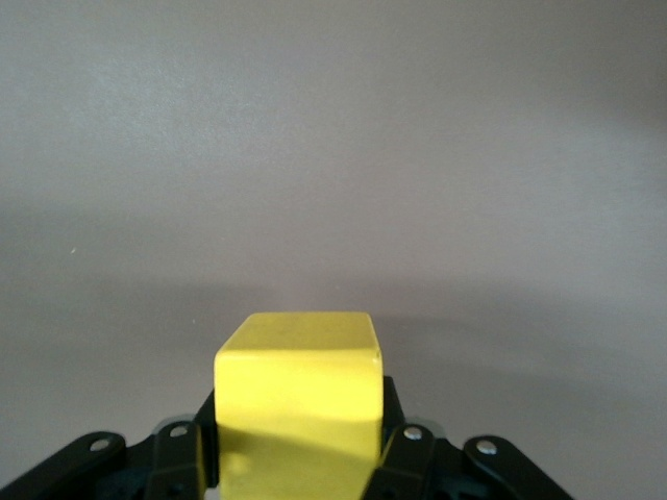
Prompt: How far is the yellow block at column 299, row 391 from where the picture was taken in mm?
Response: About 113 mm.

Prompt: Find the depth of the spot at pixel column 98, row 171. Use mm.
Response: About 255 mm.

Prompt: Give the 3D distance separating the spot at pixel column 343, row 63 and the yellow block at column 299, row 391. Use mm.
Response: About 202 mm.

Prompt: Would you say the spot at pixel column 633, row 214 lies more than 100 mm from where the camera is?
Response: Yes.

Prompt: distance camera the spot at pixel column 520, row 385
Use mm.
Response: About 264 mm.

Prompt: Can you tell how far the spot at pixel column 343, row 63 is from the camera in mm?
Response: About 243 mm.

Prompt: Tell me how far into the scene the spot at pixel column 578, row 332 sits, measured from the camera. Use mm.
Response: About 259 mm.

